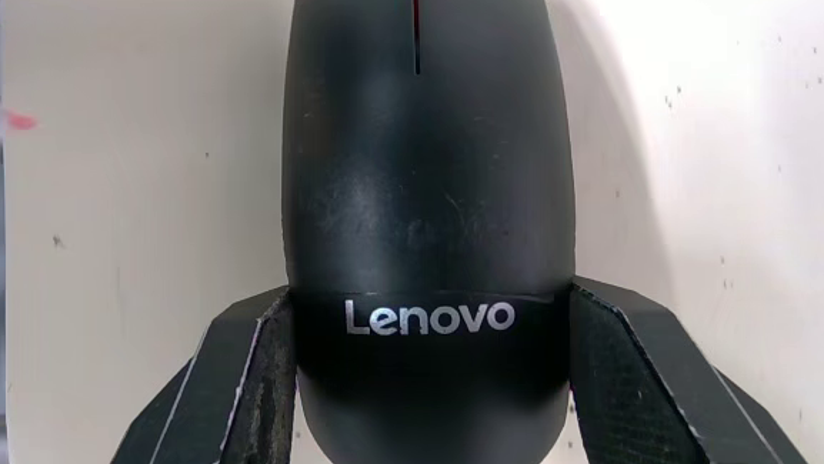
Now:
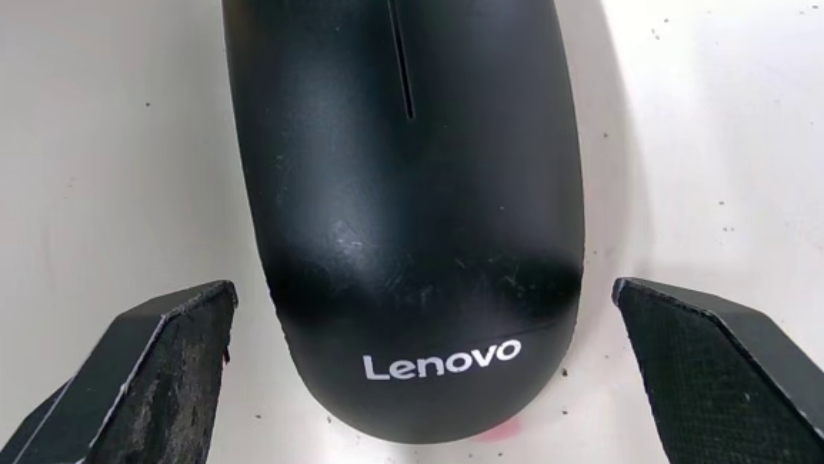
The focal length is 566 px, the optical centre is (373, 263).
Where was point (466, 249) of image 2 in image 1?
moved
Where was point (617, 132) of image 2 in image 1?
[630, 190]
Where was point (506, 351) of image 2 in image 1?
moved
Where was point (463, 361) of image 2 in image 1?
moved
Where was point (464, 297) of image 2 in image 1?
moved
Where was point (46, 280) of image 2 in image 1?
[117, 306]
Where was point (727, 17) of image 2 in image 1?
[738, 85]
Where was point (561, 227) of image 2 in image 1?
moved
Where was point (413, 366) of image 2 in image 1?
moved
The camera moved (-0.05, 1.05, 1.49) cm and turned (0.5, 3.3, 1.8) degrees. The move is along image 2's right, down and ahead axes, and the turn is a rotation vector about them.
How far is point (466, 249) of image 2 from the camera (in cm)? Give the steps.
Same point in image 1: it moved, so can't triangulate
Depth ≈ 9.3 cm
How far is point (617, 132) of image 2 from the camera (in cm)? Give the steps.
Same point in image 1: (630, 190)
Lens distortion: small
With the camera's turn undone = (630, 190) rotated by (-0.5, -3.3, -1.8) degrees = (589, 189)
Disparity in y = 189 - 132 = 57 px
Pixels from centre = 189 - 263 = -74 px
Depth = (focal length × move down - pixels from centre × move ahead) / disparity = (566 × 1.05 - (-74) × 1.49) / 57 = (594.3 - (-110.26)) / 57 = 704.56 / 57 = 12.4 cm
